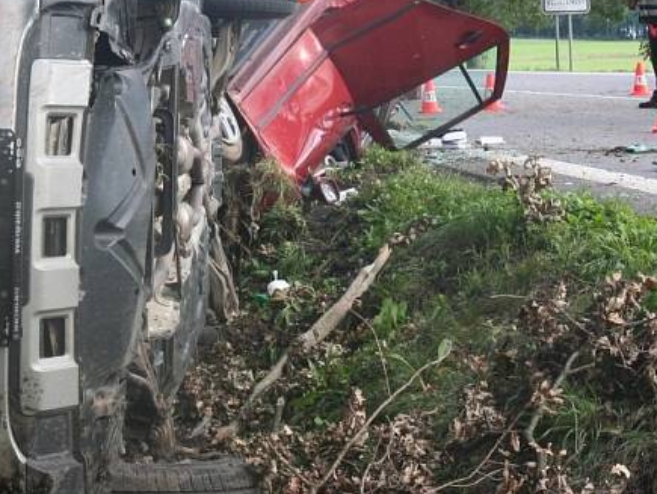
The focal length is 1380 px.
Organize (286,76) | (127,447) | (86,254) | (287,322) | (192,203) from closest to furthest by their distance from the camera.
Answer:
(86,254)
(127,447)
(192,203)
(287,322)
(286,76)

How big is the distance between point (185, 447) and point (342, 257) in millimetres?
2055

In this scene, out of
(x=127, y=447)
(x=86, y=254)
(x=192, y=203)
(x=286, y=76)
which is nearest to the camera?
(x=86, y=254)

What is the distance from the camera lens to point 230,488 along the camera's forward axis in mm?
3188

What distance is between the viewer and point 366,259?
539 centimetres

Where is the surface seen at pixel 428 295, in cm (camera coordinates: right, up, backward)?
(34, -16, -470)

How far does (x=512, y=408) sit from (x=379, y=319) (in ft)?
3.71

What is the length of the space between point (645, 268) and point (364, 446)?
992 millimetres

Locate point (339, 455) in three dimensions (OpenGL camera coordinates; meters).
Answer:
(0.02, -0.49, -3.27)

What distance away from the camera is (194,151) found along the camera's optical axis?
12.9 feet

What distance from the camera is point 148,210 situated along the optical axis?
3070 mm

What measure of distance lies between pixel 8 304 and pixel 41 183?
0.77ft

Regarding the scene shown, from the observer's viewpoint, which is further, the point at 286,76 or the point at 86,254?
the point at 286,76

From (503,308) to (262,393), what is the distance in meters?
0.77

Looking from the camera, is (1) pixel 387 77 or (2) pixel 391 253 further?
(1) pixel 387 77

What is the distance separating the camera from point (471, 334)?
13.4 feet

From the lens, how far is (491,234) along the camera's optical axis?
15.7ft

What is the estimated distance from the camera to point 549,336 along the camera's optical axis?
3.48m

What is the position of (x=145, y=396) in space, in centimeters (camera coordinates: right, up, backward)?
(-44, -36, -335)

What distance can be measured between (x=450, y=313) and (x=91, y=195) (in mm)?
1778

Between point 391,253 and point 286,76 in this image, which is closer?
point 391,253

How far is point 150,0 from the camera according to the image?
11.6 feet

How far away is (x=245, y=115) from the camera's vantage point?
231 inches
